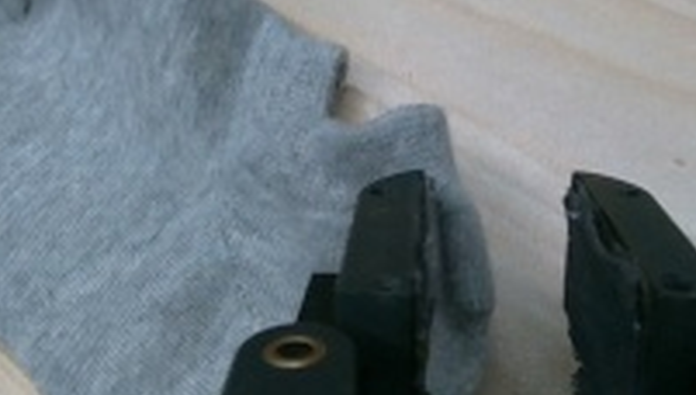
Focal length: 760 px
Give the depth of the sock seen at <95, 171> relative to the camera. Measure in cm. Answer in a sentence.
Seen from the camera, the sock seen at <95, 171> lies at a depth of 14.3 centimeters.

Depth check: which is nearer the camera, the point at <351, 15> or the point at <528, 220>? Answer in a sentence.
Of the two, the point at <351, 15> and the point at <528, 220>, the one nearest the camera is the point at <528, 220>.

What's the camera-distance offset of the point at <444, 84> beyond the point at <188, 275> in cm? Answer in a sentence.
Relative to the camera, the point at <444, 84> is deeper than the point at <188, 275> by 2.4 centimeters.

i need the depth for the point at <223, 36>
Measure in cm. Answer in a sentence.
The distance between the lens and the point at <223, 36> is 14.3 centimeters.

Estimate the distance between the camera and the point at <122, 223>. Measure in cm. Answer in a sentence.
From the viewpoint of this photo, the point at <122, 223> is 13.3 centimeters away.

